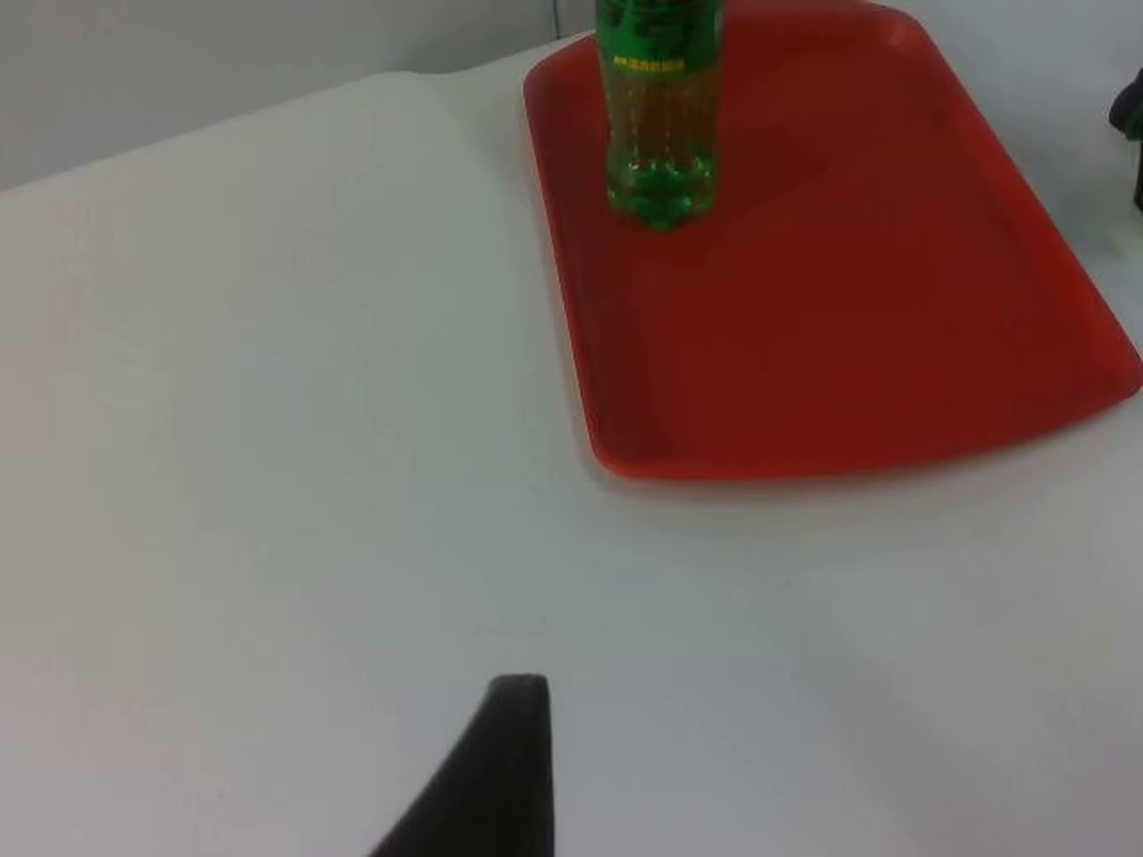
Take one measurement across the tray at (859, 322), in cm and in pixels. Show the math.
Real size ≈ 25.7 cm
Edges: (561, 284), (1031, 192)
Size in the image = √((1031 - 561)² + (284 - 192)²) = 479 px
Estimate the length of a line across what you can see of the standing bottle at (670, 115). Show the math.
Real size ≈ 5.7 cm
Edges: (608, 115), (717, 115)
Size in the image = 717 - 608 = 109 px
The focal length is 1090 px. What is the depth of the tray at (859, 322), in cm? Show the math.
Depth = focal length × real size / size in the image = 1090 × 25.7 / 479 = 58.5 cm
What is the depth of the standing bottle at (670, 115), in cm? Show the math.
Depth = focal length × real size / size in the image = 1090 × 5.7 / 109 = 57.0 cm
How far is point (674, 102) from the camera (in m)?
0.552
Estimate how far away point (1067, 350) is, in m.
0.530
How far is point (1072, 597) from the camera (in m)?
0.447
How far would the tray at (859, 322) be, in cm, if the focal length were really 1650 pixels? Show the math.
Depth = focal length × real size / size in the image = 1650 × 25.7 / 479 = 88.5 cm
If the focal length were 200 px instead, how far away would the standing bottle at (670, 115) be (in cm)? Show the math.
Depth = focal length × real size / size in the image = 200 × 5.7 / 109 = 10.5 cm
